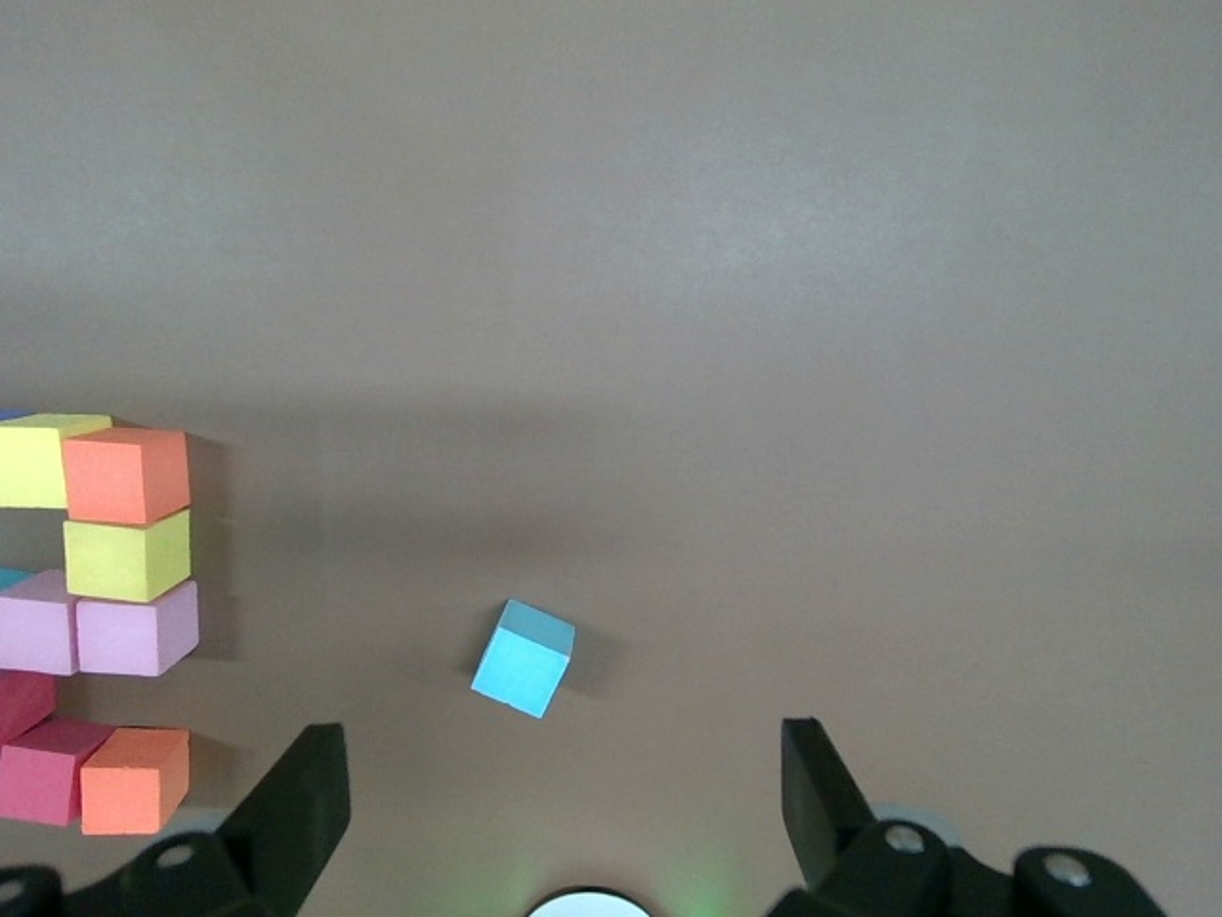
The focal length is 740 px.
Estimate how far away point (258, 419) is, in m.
0.597
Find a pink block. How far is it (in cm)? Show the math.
Location: (125, 639)
Edges: (135, 603), (146, 675)
Apparent size = √((146 - 135)² + (675 - 603)²) = 73 px
Real size ≈ 5.9 cm
Distance = focal length · real size / apparent size = 740 · 5.9 / 73 = 59.8 cm
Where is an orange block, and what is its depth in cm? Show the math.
Location: (138, 778)
Edges: (134, 728), (134, 833)
Apparent size = 833 - 728 = 105 px
Real size ≈ 8.4 cm
Distance = focal length · real size / apparent size = 740 · 8.4 / 105 = 59.2 cm
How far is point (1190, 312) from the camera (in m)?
0.562
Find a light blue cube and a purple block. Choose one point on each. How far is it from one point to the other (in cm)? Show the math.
Light blue cube: at (527, 654), depth ≈ 57.2 cm
Purple block: at (35, 606), depth ≈ 57.2 cm
Difference in the image plane ≈ 38.7 cm
Depth difference = 57.2 - 57.2 = 0.0 cm
Distance = √(difference in the image plane² + depth difference²) = √(38.7² + 0.0²) = 38.7 cm
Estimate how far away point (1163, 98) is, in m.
0.531
